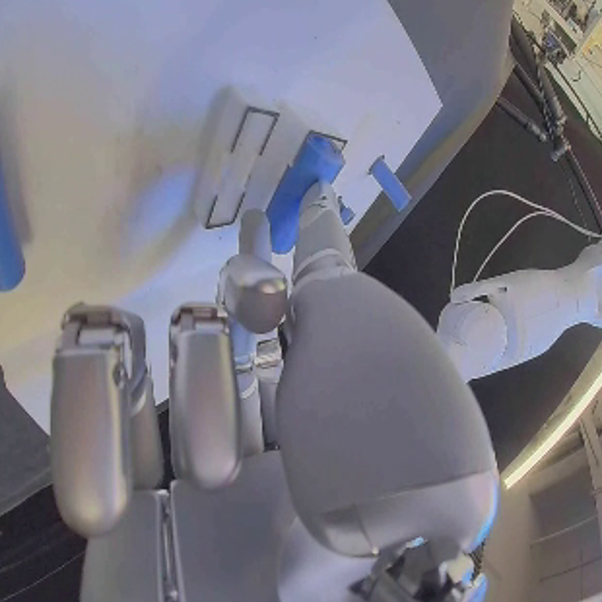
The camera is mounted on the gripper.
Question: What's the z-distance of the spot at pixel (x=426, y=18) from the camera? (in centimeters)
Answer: 12.6 cm

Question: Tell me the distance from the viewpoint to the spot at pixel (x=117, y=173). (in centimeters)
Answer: 7.9 cm

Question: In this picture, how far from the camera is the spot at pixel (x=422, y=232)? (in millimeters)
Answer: 706 mm

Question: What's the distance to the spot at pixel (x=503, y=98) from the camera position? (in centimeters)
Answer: 48.5 cm

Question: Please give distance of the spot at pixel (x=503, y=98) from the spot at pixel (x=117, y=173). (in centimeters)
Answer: 82.7 cm

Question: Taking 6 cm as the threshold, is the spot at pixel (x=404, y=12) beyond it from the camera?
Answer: yes

